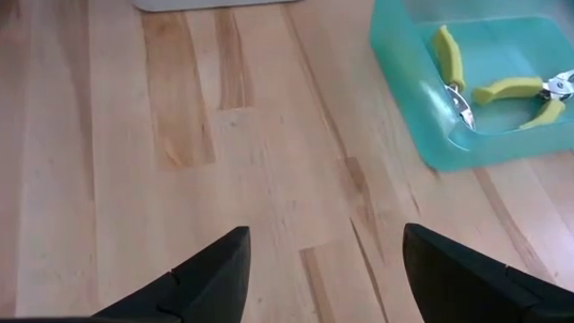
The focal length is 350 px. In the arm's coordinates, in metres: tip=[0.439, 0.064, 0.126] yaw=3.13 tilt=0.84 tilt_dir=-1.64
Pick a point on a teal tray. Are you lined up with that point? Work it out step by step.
Teal tray: at (420, 134)
Where the gripper would land if lowered vertically: (302, 308)
Offset right in the image ≈ 0.094 m
Offset up in the image ≈ 0.134 m
Image right, in the arm's axes = (cos(yaw), sin(yaw)) = (cos(3.13), sin(3.13)) = (-1.000, 0.012)
Image up, in the arm's axes = (-sin(yaw), cos(yaw)) = (-0.012, -1.000)
Move = offset right × image right + offset up × image up = 0.094 × (-1.000, 0.012) + 0.134 × (-0.012, -1.000) = (-0.096, -0.133) m
New position = tip + move = (0.439, 0.064) + (-0.096, -0.133) = (0.343, -0.069) m
Length of the move = √((-0.096)² + (-0.133)²) = 0.164 m
Lined up (within 0.02 m)? 0.164 ≥ 0.02, so no
